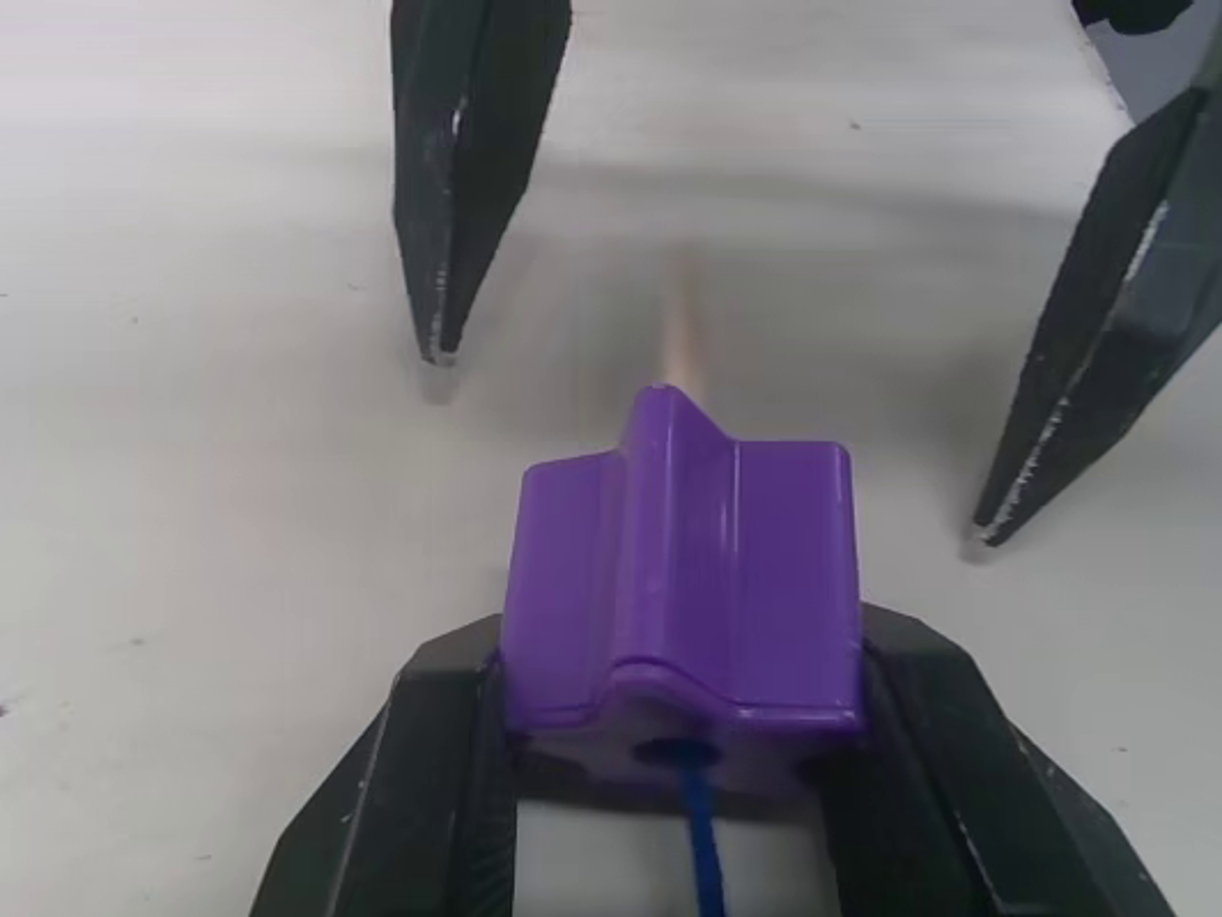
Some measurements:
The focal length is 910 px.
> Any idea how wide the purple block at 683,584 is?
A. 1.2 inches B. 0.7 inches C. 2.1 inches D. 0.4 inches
A. 1.2 inches
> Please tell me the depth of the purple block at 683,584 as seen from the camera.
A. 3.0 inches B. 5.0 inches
A. 3.0 inches
